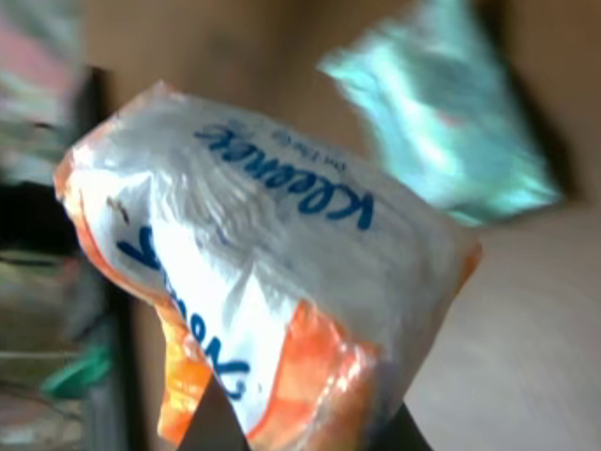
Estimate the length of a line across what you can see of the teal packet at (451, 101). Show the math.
Real size ≈ 6.5 cm
Edges: (372, 136), (507, 78)
Apparent size = sqrt((507 - 372)^2 + (136 - 78)^2) = 147 px
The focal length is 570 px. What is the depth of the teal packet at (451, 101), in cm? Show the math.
Depth = focal length * real size / apparent size = 570 * 6.5 / 147 = 25.2 cm
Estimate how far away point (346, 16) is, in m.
0.36
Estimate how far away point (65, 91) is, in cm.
109.6
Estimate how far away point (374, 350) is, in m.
0.07
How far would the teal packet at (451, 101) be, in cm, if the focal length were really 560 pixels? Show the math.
Depth = focal length * real size / apparent size = 560 * 6.5 / 147 = 24.8 cm
